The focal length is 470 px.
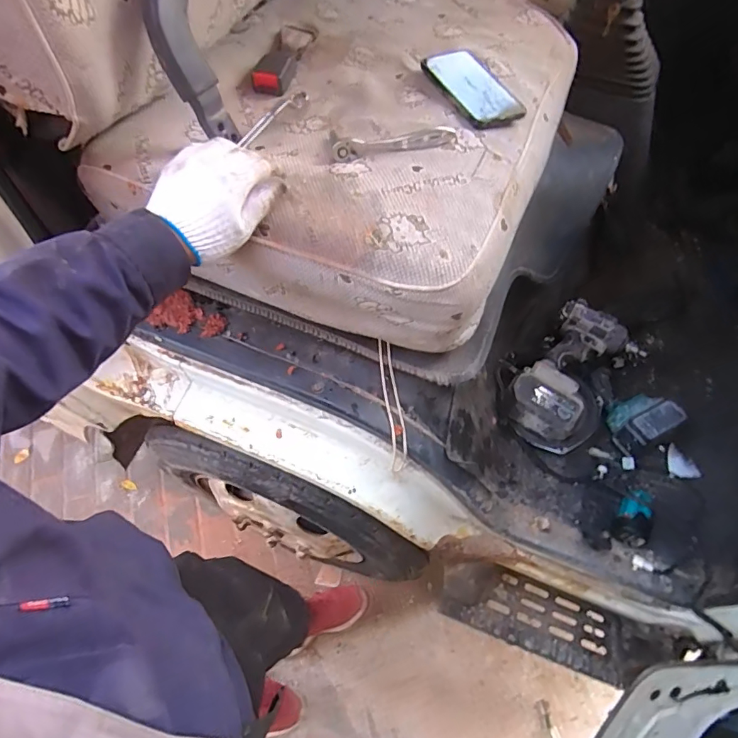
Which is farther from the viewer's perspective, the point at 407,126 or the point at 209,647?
the point at 407,126

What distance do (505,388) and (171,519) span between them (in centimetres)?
116.2

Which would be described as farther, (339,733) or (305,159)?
(339,733)

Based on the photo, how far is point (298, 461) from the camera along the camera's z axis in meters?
0.68

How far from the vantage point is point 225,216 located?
456mm

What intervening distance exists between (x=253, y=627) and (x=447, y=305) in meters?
0.51

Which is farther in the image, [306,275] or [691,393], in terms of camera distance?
[691,393]

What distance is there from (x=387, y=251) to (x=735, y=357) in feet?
2.77

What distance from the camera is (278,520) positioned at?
98.7 cm

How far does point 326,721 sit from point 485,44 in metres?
1.44

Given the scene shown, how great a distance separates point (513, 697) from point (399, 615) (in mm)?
338

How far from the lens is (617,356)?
0.92 m

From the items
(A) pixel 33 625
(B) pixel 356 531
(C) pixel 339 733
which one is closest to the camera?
(A) pixel 33 625

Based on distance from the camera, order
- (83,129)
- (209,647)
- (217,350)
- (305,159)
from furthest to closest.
(217,350) > (305,159) > (83,129) > (209,647)

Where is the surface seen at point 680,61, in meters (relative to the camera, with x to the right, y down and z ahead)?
(0.941, -0.928, 1.407)

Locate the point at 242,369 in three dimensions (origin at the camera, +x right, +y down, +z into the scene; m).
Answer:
(-0.174, 0.001, 0.644)

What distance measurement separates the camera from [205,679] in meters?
0.33

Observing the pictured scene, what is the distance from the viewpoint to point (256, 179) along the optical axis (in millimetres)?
482

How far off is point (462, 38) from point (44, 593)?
809mm

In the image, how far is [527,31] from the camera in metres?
0.71

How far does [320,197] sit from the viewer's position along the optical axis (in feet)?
1.66

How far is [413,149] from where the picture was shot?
21.50 inches

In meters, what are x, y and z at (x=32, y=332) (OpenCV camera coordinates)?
(-0.269, -0.029, 0.372)
